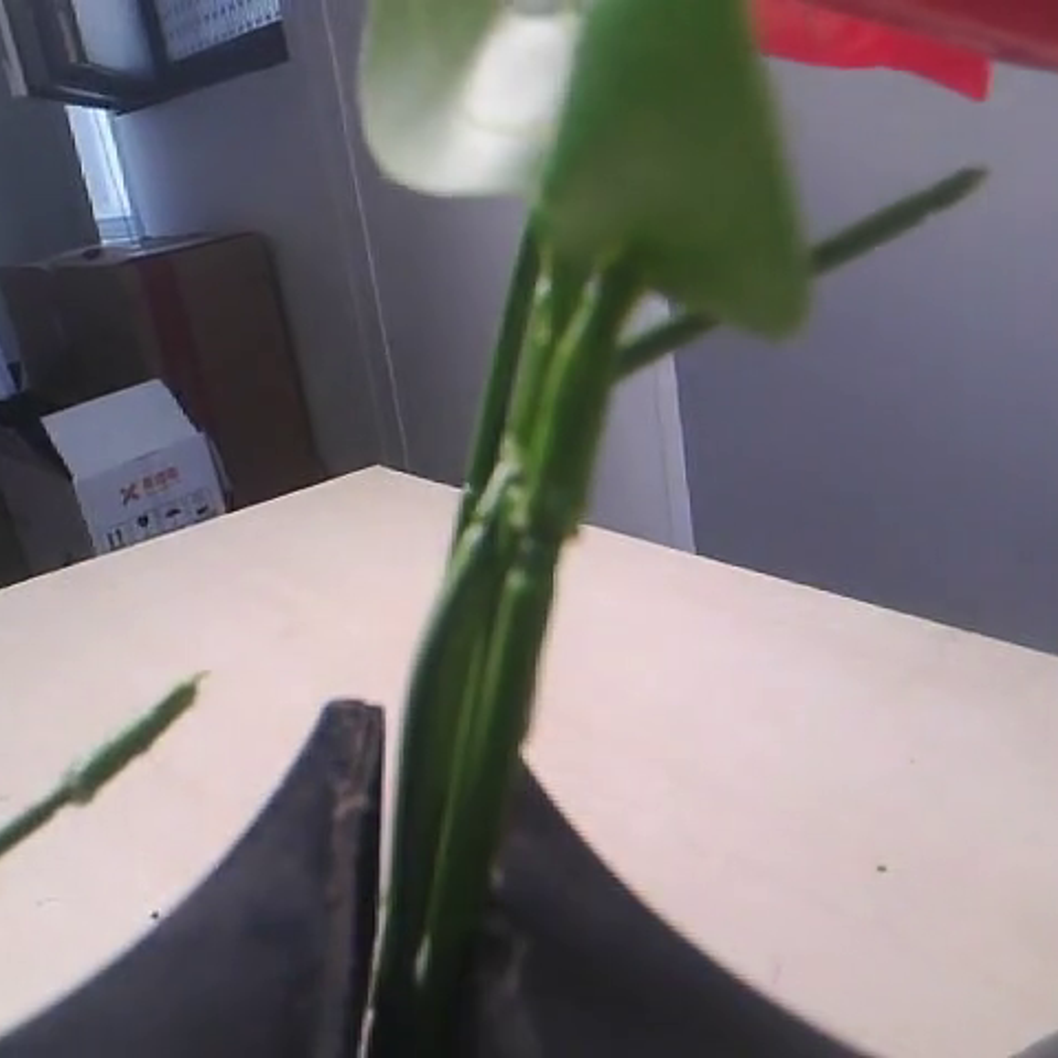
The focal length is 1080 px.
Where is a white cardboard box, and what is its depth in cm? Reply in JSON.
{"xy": [124, 479], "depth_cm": 153.1}
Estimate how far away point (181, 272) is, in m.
1.694
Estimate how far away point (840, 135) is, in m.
0.767
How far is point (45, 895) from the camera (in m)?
0.428
